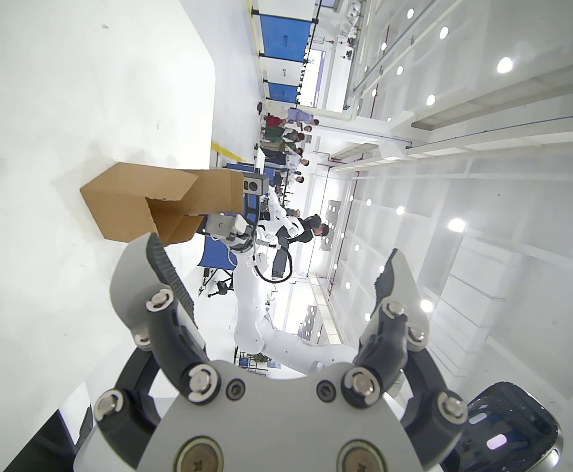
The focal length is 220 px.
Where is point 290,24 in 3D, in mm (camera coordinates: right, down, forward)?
(205, -3765, 3476)

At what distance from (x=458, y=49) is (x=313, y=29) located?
111.72 inches

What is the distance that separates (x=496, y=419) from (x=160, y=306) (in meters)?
0.635

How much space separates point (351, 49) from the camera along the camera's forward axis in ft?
18.855

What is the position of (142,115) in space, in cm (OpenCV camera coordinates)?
(-21.6, -19.9, 32.5)

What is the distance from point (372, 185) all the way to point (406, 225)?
2031mm

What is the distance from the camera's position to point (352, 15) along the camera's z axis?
16.868ft

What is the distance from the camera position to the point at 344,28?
5443 mm

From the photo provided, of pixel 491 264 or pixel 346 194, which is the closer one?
pixel 491 264

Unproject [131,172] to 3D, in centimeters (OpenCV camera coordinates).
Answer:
(-19.7, -9.3, 27.8)

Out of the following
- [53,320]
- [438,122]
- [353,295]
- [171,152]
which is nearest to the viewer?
[53,320]

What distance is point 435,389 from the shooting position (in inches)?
2.53

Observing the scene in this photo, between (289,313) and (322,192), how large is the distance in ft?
13.858

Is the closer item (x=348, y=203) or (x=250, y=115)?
(x=250, y=115)

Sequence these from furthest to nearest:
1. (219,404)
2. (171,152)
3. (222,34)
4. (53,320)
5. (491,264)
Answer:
1. (491,264)
2. (222,34)
3. (171,152)
4. (53,320)
5. (219,404)

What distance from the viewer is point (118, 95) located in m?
0.270

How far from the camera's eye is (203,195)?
13.02 inches

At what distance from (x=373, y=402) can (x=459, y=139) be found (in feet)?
18.839

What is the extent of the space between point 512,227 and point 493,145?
1550mm

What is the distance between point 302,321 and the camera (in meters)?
7.020

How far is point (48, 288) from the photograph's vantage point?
0.698 ft

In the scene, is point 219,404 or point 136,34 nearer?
point 219,404

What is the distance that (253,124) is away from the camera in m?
5.137
